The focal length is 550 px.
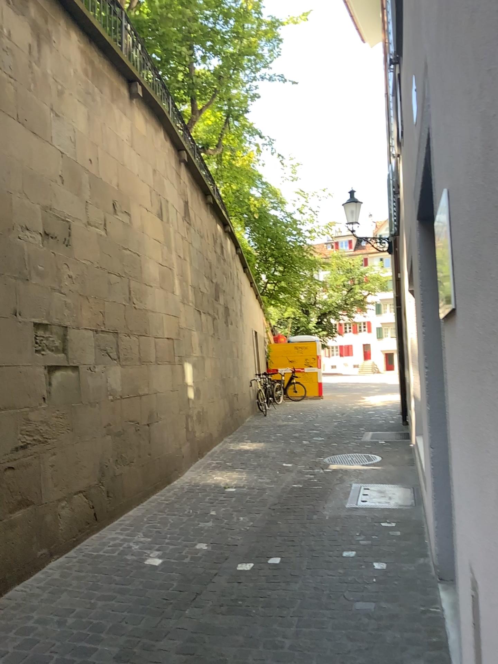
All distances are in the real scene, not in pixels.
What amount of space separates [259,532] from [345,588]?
1.20 meters

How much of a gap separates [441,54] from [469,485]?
99 cm

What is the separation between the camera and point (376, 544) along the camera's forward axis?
3.83 m

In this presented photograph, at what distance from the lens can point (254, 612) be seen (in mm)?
2959

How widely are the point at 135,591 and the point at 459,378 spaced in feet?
9.31

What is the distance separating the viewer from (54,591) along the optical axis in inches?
131

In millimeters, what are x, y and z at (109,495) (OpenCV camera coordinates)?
(-1199, 1405, 4707)

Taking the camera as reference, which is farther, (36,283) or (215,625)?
(36,283)

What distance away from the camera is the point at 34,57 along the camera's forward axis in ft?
14.0

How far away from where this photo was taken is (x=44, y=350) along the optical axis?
3961 mm

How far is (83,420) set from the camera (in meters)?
4.41

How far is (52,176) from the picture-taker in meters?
4.31

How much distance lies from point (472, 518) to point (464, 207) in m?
0.58

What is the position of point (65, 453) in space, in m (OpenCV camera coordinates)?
(-1.37, 0.92, 4.11)

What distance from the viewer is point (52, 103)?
4.54m

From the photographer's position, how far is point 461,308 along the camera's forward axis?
106 centimetres

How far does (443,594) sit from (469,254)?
8.54 feet

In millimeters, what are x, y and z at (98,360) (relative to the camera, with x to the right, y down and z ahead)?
(-1294, 260, 4734)

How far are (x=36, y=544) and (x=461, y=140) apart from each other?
3.63m
